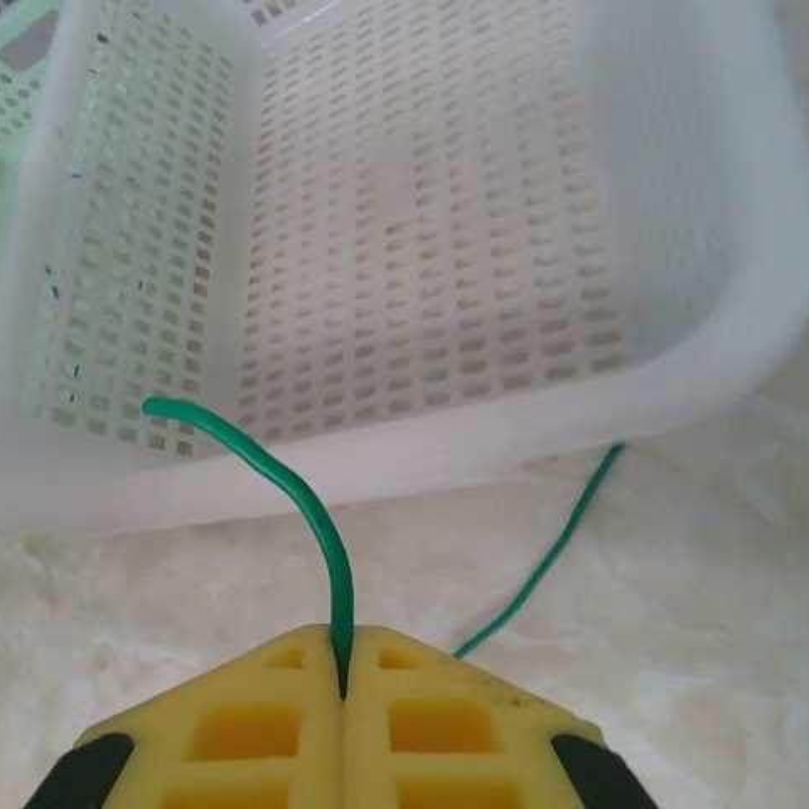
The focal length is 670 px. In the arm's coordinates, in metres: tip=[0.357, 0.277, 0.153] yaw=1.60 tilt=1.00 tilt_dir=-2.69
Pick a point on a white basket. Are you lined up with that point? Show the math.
White basket: at (747, 337)
Going straight down, the gripper lands at: (590, 685)
Error right in the image ~ 0.060 m
Error up in the image ~ 0.051 m
Image right, in the arm's axes = (cos(yaw), sin(yaw)) = (cos(1.60), sin(1.60)) = (-0.029, 1.000)
Image up, in the arm's axes = (-sin(yaw), cos(yaw)) = (-1.000, -0.029)
Move = error right * image right + error up * image up = 0.060 * (-0.029, 1.000) + 0.051 * (-1.000, -0.029) = (-0.053, 0.059) m
Goal = tip + move = (0.357, 0.277) + (-0.053, 0.059) = (0.304, 0.336) m
Distance to move = sqrt((-0.053)**2 + 0.059**2) = 0.079 m
Lined up (within 0.02 m)? 0.079 >= 0.02, so no
